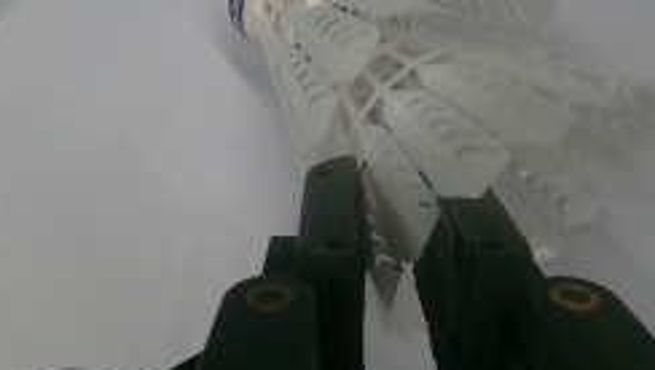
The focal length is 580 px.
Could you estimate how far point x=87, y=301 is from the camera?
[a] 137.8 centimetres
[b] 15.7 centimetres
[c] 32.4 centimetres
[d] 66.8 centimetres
b
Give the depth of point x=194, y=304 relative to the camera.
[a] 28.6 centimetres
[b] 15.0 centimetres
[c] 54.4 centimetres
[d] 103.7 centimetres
b
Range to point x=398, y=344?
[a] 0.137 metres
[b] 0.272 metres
a
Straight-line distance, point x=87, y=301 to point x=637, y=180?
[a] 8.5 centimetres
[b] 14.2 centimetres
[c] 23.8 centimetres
b
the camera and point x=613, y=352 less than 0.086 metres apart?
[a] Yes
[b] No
a
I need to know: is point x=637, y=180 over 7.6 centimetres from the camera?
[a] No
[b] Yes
b
